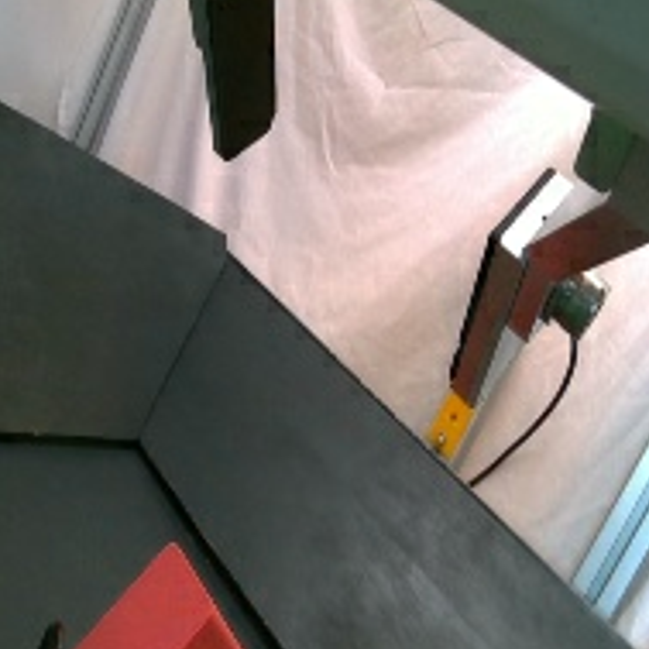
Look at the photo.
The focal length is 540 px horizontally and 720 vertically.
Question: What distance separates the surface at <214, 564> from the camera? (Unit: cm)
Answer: ~45.9cm

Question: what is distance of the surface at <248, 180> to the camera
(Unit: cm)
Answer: ~83.1cm

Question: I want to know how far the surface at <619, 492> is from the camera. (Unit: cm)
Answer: ~52.1cm

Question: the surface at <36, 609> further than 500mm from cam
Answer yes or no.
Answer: no

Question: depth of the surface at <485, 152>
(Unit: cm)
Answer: ~65.1cm

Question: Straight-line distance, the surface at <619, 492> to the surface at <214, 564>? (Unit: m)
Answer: ~0.388m

